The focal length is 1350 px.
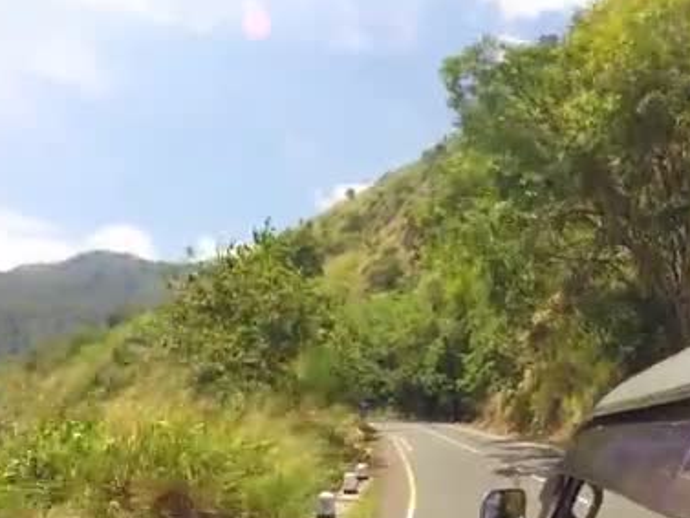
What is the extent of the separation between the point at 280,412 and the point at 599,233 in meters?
13.7

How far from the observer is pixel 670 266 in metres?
32.6

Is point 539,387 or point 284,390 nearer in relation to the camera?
point 284,390

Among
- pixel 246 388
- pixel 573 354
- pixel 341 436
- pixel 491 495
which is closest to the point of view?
pixel 491 495

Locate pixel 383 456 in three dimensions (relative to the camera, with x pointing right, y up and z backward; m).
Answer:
(1.13, -5.83, -39.71)

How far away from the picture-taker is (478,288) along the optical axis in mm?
49556

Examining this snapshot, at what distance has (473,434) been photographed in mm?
56125

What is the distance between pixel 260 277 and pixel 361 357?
14.0 meters

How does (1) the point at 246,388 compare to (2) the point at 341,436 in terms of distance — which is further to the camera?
(2) the point at 341,436

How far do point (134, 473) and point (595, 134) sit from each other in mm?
19553

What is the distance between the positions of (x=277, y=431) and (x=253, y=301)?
15.4 meters

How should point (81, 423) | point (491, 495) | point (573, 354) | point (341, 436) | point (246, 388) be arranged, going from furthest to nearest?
point (573, 354) > point (341, 436) > point (246, 388) > point (81, 423) > point (491, 495)

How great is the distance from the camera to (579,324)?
4114 cm

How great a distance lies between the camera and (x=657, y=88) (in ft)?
96.8

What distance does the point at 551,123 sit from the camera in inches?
1239

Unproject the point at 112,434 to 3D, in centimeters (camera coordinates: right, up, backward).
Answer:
(-224, -169, -1293)

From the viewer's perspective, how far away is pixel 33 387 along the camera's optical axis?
45.3 feet

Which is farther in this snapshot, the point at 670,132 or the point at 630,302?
the point at 630,302

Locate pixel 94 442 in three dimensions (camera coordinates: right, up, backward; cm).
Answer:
(-235, -171, -1258)

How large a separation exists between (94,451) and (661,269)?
22.7 m

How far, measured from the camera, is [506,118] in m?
31.7

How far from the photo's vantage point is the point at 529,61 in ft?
108

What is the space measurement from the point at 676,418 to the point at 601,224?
3095 cm
